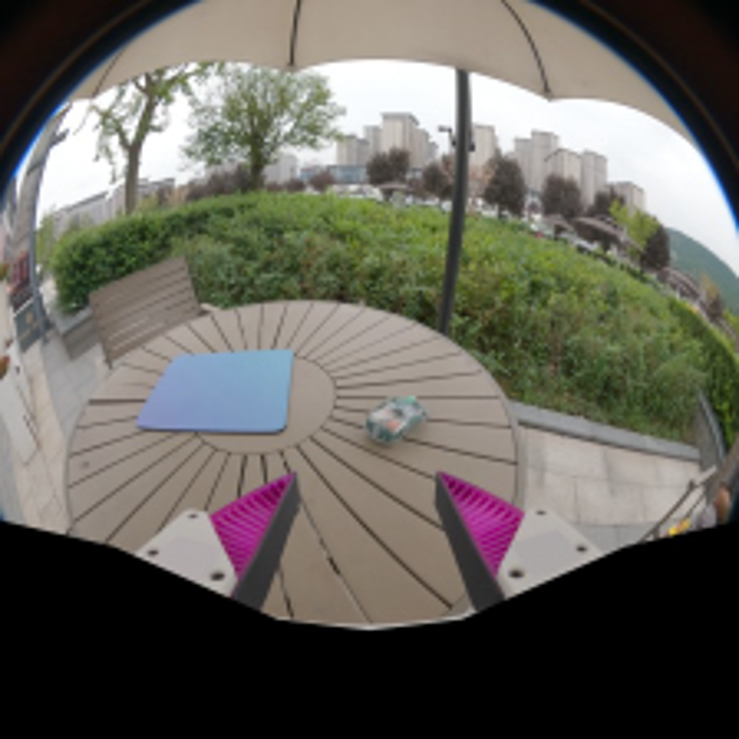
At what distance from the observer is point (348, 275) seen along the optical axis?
1928 millimetres

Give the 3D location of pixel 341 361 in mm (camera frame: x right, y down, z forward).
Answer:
(-52, -13, 527)

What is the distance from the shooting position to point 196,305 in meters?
1.045

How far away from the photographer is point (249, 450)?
343mm

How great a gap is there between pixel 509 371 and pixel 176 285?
187.8 cm

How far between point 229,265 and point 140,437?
2346mm

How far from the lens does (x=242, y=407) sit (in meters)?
0.400

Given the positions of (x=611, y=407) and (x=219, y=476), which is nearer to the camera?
(x=219, y=476)

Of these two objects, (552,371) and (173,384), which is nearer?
(173,384)

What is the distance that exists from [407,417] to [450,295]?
74.1 cm

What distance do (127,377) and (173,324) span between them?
64.4 centimetres

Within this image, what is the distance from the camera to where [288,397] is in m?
0.429

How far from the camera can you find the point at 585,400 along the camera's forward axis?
1.529 metres

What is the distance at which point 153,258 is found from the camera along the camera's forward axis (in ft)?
8.268

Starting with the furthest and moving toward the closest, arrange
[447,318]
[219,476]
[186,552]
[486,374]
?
[447,318] > [486,374] > [219,476] > [186,552]

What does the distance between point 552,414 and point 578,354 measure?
1.407ft

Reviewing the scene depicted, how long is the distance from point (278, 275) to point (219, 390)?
1.927 meters

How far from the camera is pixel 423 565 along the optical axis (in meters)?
0.232

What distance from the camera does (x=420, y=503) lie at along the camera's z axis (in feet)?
0.980

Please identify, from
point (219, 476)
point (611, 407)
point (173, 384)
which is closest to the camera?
point (219, 476)

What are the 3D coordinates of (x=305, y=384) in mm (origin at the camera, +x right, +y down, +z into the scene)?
(-106, 26, 464)

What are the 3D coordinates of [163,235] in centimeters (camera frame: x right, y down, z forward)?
(-251.0, -161.1, 252.7)

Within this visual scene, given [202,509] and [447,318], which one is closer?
[202,509]
